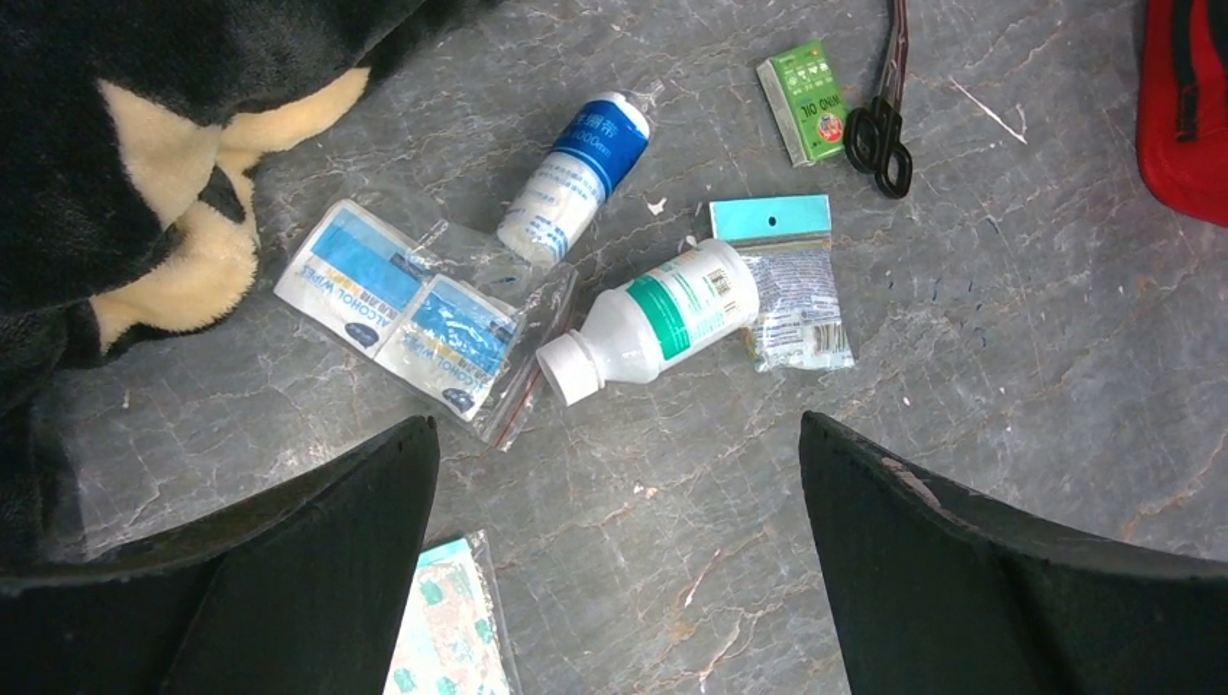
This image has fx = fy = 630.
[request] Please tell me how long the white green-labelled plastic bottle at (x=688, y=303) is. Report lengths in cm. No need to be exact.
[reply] Approx. 10 cm.
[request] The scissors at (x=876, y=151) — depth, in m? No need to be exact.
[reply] Approx. 0.34 m.
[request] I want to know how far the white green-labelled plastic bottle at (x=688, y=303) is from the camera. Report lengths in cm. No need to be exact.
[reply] Approx. 27 cm.
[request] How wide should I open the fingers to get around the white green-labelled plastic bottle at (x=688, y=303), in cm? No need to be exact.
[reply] Approx. 4 cm.
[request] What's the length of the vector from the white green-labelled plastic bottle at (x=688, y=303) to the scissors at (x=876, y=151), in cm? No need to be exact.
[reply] Approx. 15 cm.
